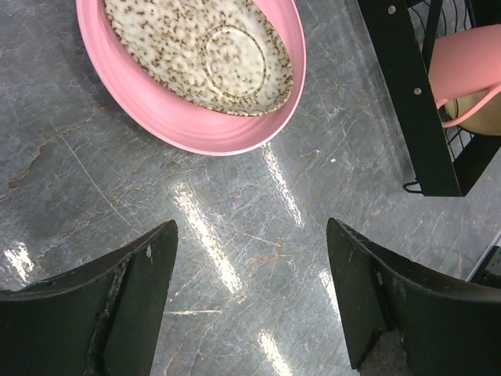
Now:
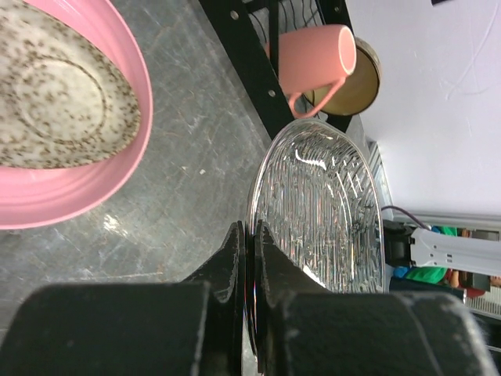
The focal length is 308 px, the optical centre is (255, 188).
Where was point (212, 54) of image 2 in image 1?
[359, 54]
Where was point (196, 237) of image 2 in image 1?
[317, 223]
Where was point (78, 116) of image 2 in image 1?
[243, 77]
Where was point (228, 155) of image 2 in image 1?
[360, 152]
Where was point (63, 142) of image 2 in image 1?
[228, 96]
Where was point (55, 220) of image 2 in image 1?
[212, 153]
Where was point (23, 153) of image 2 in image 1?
[199, 96]
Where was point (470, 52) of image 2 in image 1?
out of view
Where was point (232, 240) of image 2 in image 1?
on the gripper
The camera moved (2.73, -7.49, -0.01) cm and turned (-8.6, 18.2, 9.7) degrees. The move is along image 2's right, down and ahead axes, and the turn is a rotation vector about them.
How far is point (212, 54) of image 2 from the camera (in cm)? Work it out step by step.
Same point in image 1: (359, 54)
Lens distortion: small
With the camera's turn undone = (359, 54) rotated by (8.6, -18.2, -9.7) degrees = (233, -6)
Shift in y = -6 − 54 = -60 px
Pixels from centre = -6 − 188 = -194 px
Depth = (focal length × move down − pixels from centre × move ahead) ÷ shift = (308 × (-7.49) − (-194) × (-0.01)) ÷ (-60) = (-2306.92 − 1.94) ÷ (-60) = -2308.86 ÷ (-60) = 38.5 cm
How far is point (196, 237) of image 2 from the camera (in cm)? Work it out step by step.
Same point in image 1: (317, 223)
Lens distortion: small
With the camera's turn undone = (317, 223) rotated by (8.6, -18.2, -9.7) degrees = (219, 174)
Shift in y = 174 − 237 = -63 px
Pixels from centre = 174 − 188 = -14 px
Depth = (focal length × move down − pixels from centre × move ahead) ÷ shift = (308 × (-7.49) − (-14) × (-0.01)) ÷ (-63) = (-2306.92 − 0.14) ÷ (-63) = -2307.06 ÷ (-63) = 36.6 cm
